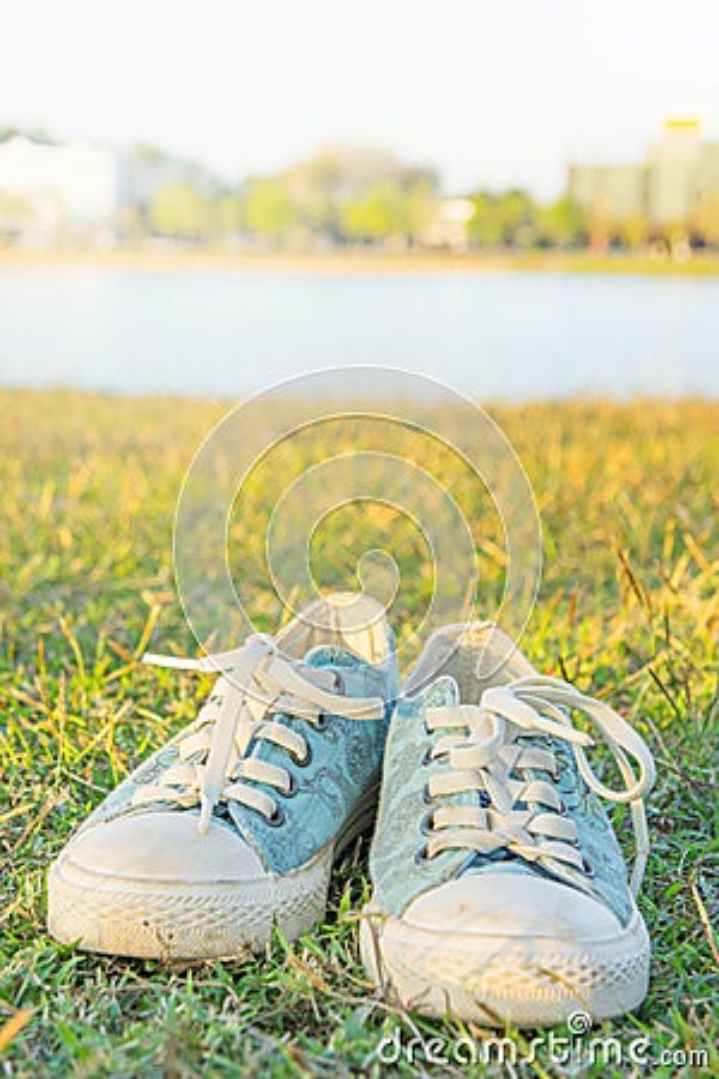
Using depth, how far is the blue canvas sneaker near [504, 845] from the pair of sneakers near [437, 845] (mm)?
Around 24mm.
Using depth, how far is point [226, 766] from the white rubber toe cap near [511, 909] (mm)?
Around 144mm.
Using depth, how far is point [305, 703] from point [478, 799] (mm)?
Around 97mm.
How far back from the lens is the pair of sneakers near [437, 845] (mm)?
The depth is 860mm.
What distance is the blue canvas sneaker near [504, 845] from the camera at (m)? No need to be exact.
I'd say 0.86m.
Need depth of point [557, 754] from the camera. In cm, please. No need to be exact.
Roughly 92cm from the viewpoint.
